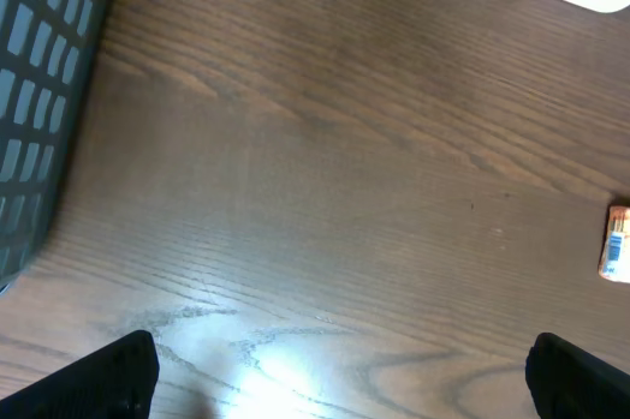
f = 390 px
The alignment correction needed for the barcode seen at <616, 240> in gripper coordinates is 0.28m to the right and 0.12m down.
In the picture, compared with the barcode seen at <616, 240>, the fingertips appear lower.
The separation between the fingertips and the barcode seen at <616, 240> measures 0.41m.
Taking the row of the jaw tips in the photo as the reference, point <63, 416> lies below it.
